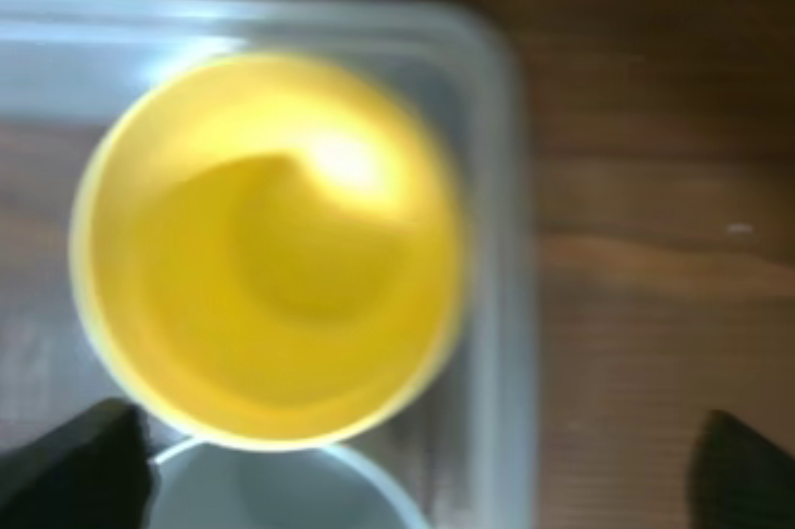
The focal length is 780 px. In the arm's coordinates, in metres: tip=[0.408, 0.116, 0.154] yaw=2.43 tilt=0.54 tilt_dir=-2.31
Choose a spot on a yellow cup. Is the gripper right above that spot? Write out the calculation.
Yellow cup: at (317, 349)
Going straight down, the gripper lands at: (405, 392)
Offset right in the picture: about -0.019 m
Offset up in the picture: about 0.009 m
Picture right, in the arm's axes = (cos(yaw), sin(yaw)) = (cos(2.43), sin(2.43)) = (-0.757, 0.653)
Picture up, in the arm's axes = (-sin(yaw), cos(yaw)) = (-0.653, -0.757)
Move = offset right * picture right + offset up * picture up = -0.019 * (-0.757, 0.653) + 0.009 * (-0.653, -0.757) = (0.009, -0.019) m
New position = tip + move = (0.408, 0.116) + (0.009, -0.019) = (0.417, 0.097) m
Length of the move = sqrt(0.009^2 + (-0.019)^2) = 0.021 m
Lined up (within 0.02 m)? 0.021 >= 0.02, so no
